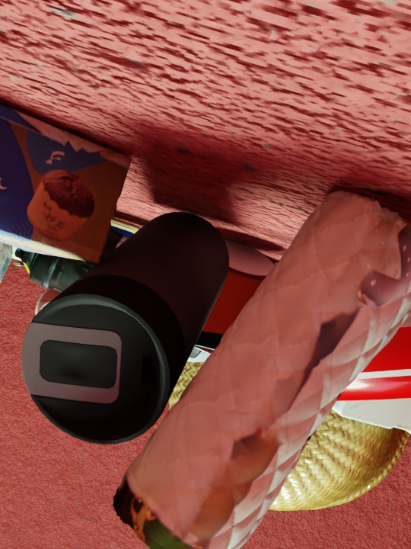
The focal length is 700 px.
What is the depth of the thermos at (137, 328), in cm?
46.3
